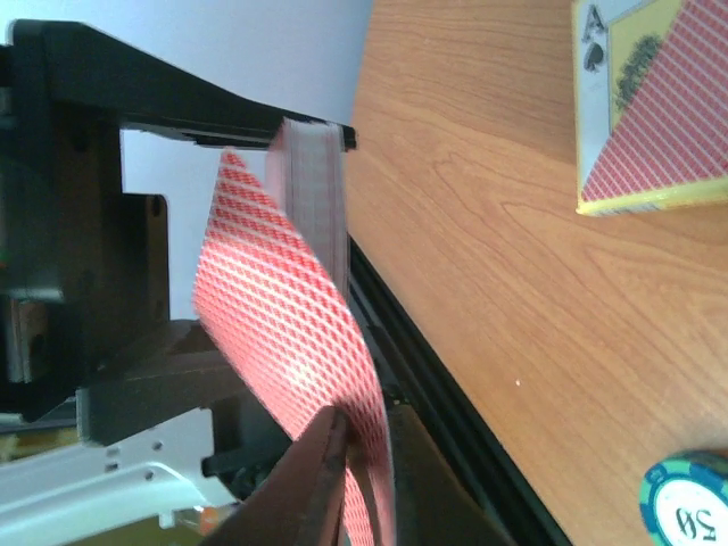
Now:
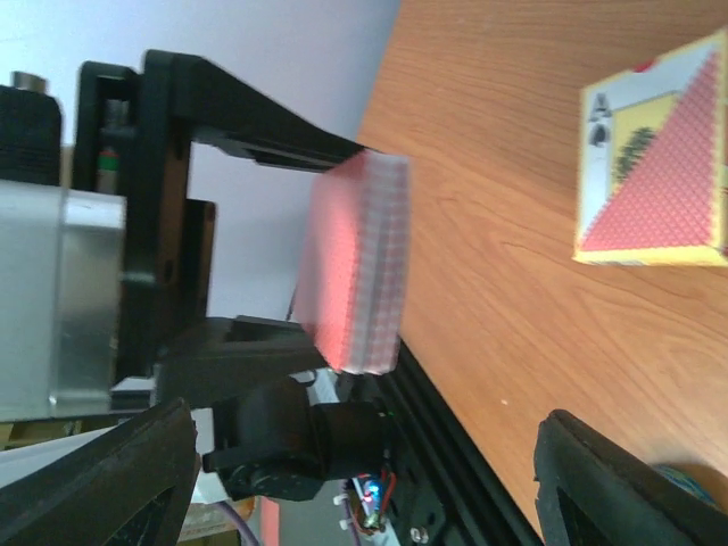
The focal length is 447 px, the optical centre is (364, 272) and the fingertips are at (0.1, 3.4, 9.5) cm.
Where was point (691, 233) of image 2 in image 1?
[713, 162]
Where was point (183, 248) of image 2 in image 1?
[122, 250]
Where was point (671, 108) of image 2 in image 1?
[681, 4]
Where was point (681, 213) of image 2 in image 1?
[699, 138]
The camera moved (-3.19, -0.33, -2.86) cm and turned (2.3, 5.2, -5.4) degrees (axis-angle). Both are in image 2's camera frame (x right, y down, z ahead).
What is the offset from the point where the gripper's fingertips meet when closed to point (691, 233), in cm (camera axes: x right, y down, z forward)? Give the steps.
In image 1: (713, 162)
Lens distortion: small
Without the rotation = (713, 162) rotated by (-2.3, -5.2, 5.4) degrees = (657, 216)
Parallax in x = 657 - 691 = -34 px
Pixels from centre = 657 - 364 = 293 px
Depth = (focal length * move right - pixels from centre * move ahead) / parallax = (447 * (-3.19) - 293 * (-2.86)) / (-34) = (-1425.93 - (-837.98)) / (-34) = -587.95 / (-34) = 17.3 cm
Right of the camera: about 12.8 cm
Down from the camera: about -1.5 cm
Offset = (right, down, depth) - fingertips = (12.8, -1.5, 17.3) - (0.1, 3.4, 9.5) = (12.7, -4.9, 7.8) cm
Is that point where the fingertips would close? no
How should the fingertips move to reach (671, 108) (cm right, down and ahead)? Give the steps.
In image 1: (681, 4)
Lens distortion: small
Without the rotation = (681, 4) rotated by (-2.3, -5.2, 5.4) degrees = (639, 69)
Parallax in y = 69 - 108 = -39 px
Pixels from centre = 69 - 272 = -203 px
Depth = (focal length * move down - pixels from centre * move ahead) / parallax = (447 * (-0.33) - (-203) * (-2.86)) / (-39) = (-147.51 - 580.58) / (-39) = -728.09 / (-39) = 18.7 cm
Right of the camera: about 13.0 cm
Down from the camera: about -6.9 cm
Offset = (right, down, depth) - fingertips = (13.0, -6.9, 18.7) - (0.1, 3.4, 9.5) = (12.9, -10.3, 9.2) cm
Is that point where the fingertips would close? no
